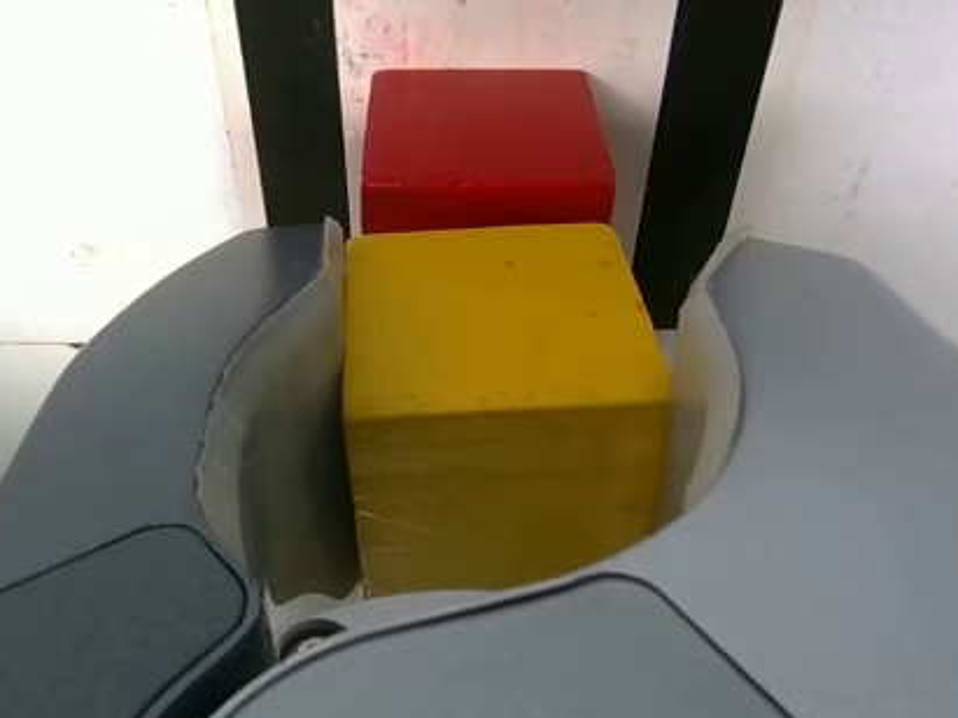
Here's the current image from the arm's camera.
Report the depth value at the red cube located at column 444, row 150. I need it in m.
0.150
